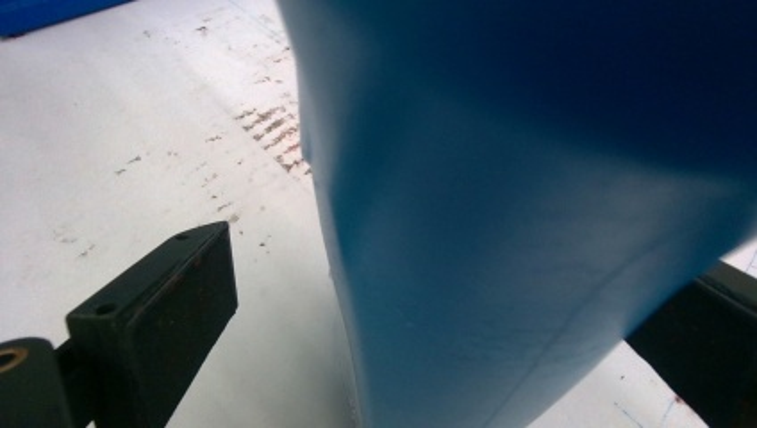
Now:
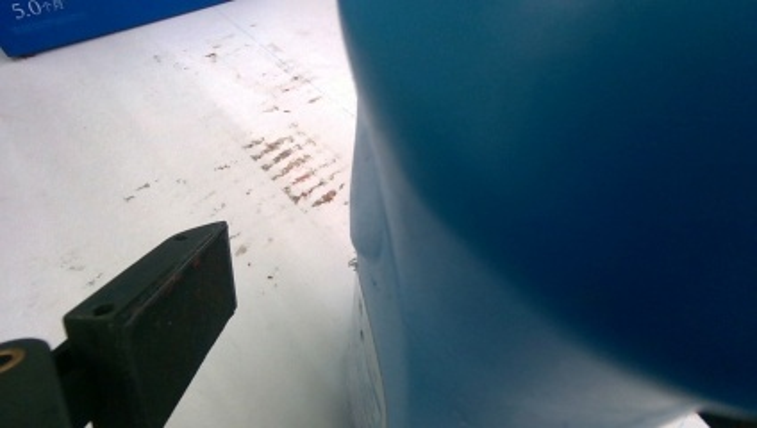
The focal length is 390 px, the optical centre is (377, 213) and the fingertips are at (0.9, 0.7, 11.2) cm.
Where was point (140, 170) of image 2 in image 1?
[130, 144]
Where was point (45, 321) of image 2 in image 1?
[39, 292]
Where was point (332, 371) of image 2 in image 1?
[325, 341]
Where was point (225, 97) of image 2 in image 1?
[216, 69]
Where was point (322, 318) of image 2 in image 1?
[315, 283]
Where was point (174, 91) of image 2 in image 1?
[164, 66]
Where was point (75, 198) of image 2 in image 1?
[66, 173]
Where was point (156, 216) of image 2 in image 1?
[147, 188]
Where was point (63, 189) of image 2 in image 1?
[54, 165]
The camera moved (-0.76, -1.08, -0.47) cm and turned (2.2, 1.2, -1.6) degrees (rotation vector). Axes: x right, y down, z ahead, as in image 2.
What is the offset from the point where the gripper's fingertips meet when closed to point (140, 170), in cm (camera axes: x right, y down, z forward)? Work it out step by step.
Same point in image 1: (130, 144)
Lens distortion: small
With the camera's turn undone = (130, 144) rotated by (-2.2, -1.2, 1.6) degrees = (122, 152)
Parallax in x = 122 - 140 = -18 px
Pixels from centre = 122 - 377 = -255 px
Depth = (focal length * move right - pixels from centre * move ahead) / parallax = (390 * (-0.76) - (-255) * (-0.47)) / (-18) = (-296.4 - 119.85) / (-18) = -416.25 / (-18) = 23.1 cm
Right of the camera ~ -14.2 cm
Down from the camera ~ -2.6 cm
Offset = (right, down, depth) - fingertips = (-14.2, -2.6, 23.1) - (0.9, 0.7, 11.2) = (-15.1, -3.3, 11.9) cm
Between the fingers? no
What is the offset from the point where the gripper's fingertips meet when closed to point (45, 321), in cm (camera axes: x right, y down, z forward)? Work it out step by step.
Same point in image 1: (39, 292)
Lens distortion: small
With the camera's turn undone = (39, 292) rotated by (-2.2, -1.2, 1.6) degrees = (19, 299)
Parallax in x = 19 - 45 = -26 px
Pixels from centre = 19 - 377 = -358 px
Depth = (focal length * move right - pixels from centre * move ahead) / parallax = (390 * (-0.76) - (-358) * (-0.47)) / (-26) = (-296.4 - 168.26) / (-26) = -464.66 / (-26) = 17.9 cm
Right of the camera ~ -15.5 cm
Down from the camera ~ 5.0 cm
Offset = (right, down, depth) - fingertips = (-15.5, 5.0, 17.9) - (0.9, 0.7, 11.2) = (-16.4, 4.3, 6.7) cm
Between the fingers? no
